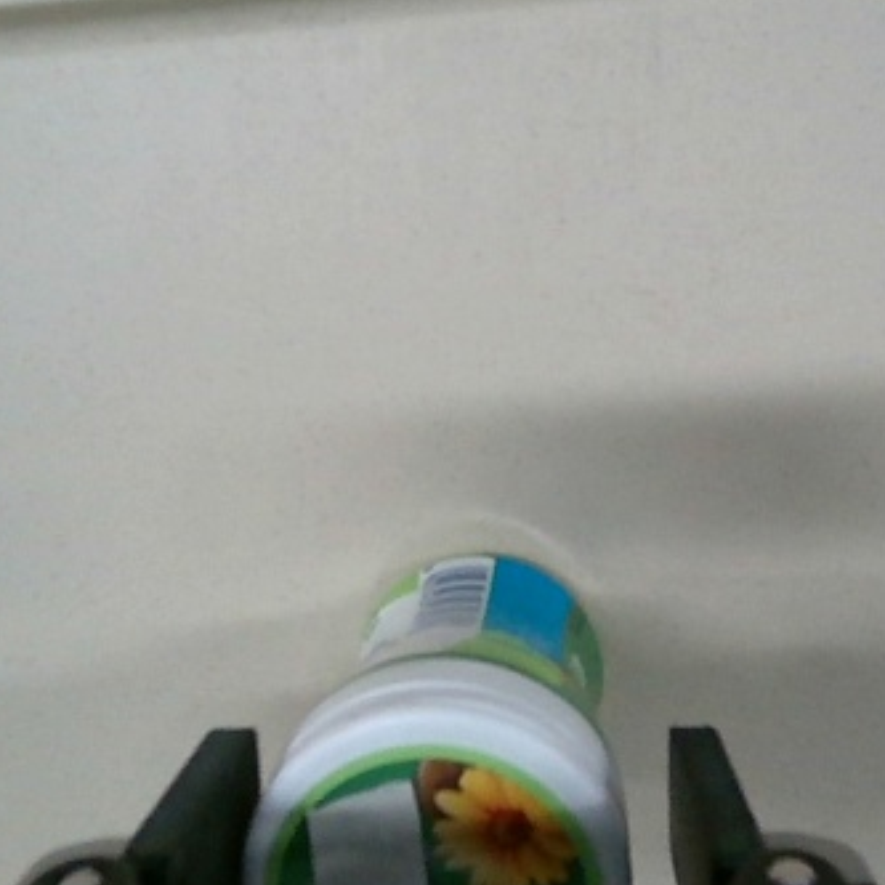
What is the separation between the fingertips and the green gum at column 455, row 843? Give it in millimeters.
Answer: About 18 mm.
